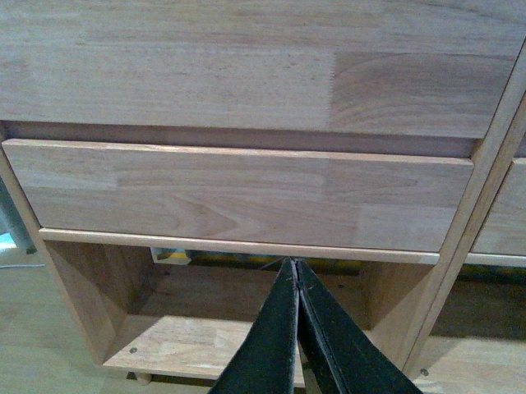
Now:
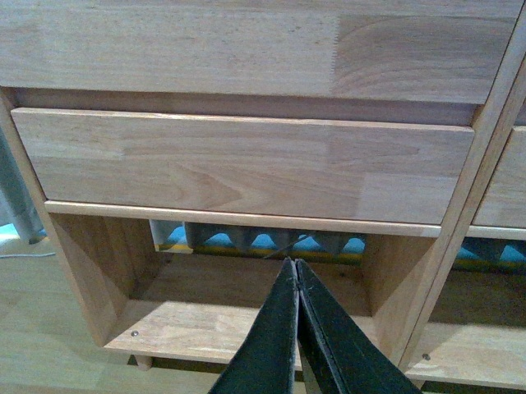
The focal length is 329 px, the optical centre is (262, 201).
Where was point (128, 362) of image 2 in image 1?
[127, 377]
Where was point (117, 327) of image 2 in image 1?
[116, 343]
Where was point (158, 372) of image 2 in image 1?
[157, 386]
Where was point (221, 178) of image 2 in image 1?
[217, 208]
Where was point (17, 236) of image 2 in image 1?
[15, 246]
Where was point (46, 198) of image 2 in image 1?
[40, 225]
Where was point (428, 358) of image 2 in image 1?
[426, 373]
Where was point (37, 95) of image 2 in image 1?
[28, 127]
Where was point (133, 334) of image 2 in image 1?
[132, 351]
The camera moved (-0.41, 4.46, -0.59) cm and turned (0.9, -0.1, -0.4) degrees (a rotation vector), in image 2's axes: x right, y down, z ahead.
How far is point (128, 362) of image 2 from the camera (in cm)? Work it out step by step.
Match in image 1: (127, 377)
Lens distortion: small
With the camera's turn undone = (127, 377) rotated by (-0.9, 0.1, 0.4) degrees = (125, 383)
Shift in y = 383 - 362 = 21 px
Pixels from centre = 383 - 201 = 182 px
Depth = (focal length * move down - pixels from centre * move ahead) / shift = (329 * 4.46 - 182 * (-0.59)) / 21 = (1467.34 - (-107.38)) / 21 = 1574.72 / 21 = 75.0 cm
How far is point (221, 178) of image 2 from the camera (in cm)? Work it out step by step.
Match in image 1: (217, 208)
Lens distortion: small
With the camera's turn undone = (217, 208) rotated by (-0.9, 0.1, 0.4) degrees = (217, 213)
Shift in y = 213 - 178 = 35 px
Pixels from centre = 213 - 201 = 12 px
Depth = (focal length * move down - pixels from centre * move ahead) / shift = (329 * 4.46 - 12 * (-0.59)) / 35 = (1467.34 - (-7.08)) / 35 = 1474.42 / 35 = 42.1 cm
